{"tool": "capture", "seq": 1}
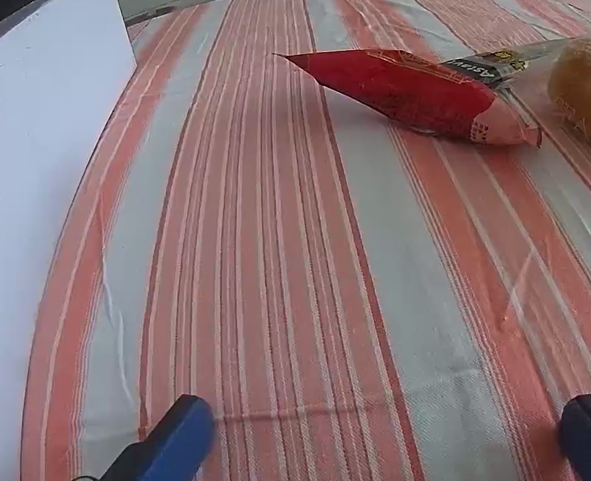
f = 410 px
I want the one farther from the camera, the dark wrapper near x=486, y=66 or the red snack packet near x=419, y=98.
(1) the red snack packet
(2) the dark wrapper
2
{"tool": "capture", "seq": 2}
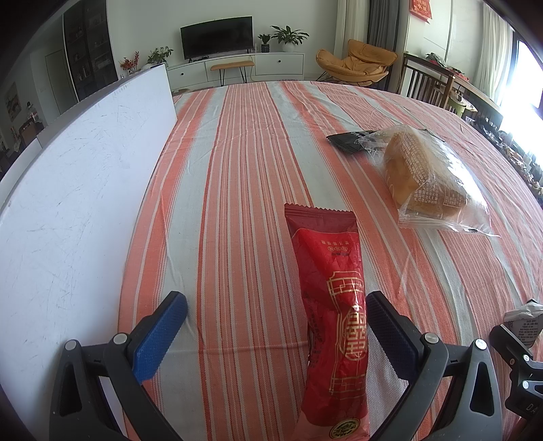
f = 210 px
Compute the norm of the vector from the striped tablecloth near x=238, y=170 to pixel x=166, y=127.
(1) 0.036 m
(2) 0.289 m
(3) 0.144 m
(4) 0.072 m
3
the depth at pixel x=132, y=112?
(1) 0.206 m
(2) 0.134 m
2
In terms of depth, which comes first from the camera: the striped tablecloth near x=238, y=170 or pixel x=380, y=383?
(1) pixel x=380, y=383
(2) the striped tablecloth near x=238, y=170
1
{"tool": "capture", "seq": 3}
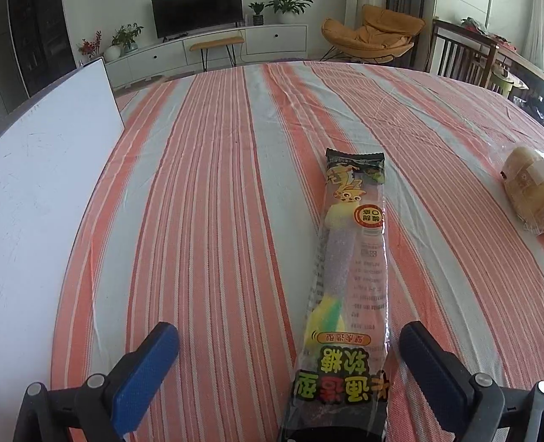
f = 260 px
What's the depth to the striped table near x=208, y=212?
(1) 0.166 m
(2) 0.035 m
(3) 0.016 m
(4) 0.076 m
1
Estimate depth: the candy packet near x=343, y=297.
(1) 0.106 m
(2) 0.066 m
1
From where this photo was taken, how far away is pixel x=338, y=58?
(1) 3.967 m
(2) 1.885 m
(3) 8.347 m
2
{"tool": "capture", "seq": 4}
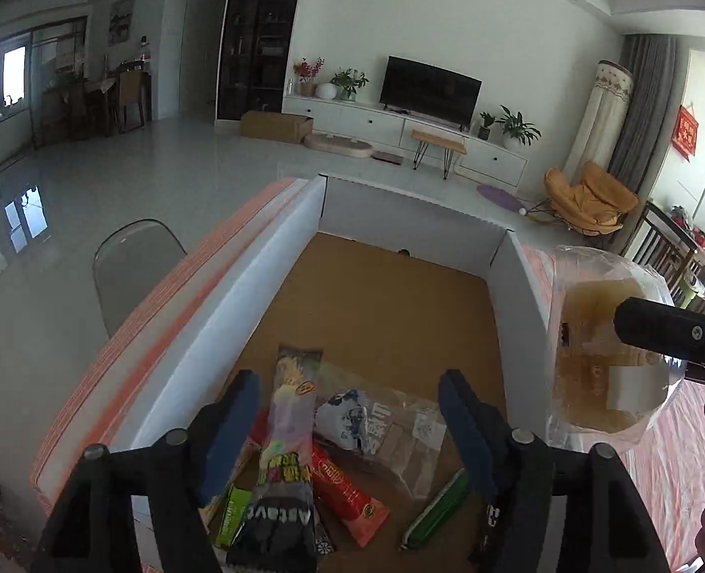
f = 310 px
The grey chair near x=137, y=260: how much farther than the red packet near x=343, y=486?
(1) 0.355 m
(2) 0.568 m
1
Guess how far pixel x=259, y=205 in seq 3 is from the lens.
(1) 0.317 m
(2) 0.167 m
2
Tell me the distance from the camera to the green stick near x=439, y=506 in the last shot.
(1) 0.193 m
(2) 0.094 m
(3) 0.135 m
1
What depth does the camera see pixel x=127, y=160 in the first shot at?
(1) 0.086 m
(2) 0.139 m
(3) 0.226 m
3
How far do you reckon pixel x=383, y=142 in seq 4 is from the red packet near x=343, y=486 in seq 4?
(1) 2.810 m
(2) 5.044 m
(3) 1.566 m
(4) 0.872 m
1
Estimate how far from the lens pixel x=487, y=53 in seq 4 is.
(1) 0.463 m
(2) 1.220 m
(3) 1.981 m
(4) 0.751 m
3
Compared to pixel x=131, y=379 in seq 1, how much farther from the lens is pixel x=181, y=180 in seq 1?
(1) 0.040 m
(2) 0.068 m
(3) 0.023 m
2
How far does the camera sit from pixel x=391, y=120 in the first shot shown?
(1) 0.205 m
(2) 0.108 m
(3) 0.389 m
1
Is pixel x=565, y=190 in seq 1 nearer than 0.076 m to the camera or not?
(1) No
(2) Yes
1
